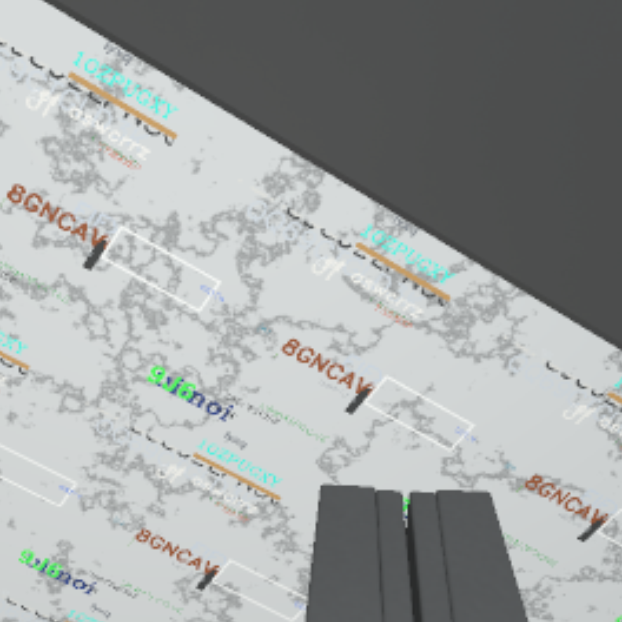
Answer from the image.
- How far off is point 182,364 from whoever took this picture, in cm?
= 110.1
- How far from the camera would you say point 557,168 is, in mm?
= 180
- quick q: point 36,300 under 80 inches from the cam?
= yes
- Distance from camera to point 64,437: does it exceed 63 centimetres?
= yes
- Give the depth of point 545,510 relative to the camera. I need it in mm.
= 1189
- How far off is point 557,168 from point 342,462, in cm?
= 99.8
